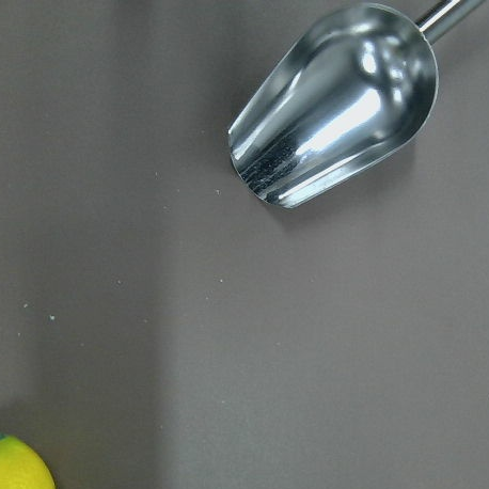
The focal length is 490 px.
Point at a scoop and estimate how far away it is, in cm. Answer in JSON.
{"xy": [331, 100], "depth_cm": 32.6}
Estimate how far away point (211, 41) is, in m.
0.343
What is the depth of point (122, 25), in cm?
33.8
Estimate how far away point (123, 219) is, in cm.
34.0
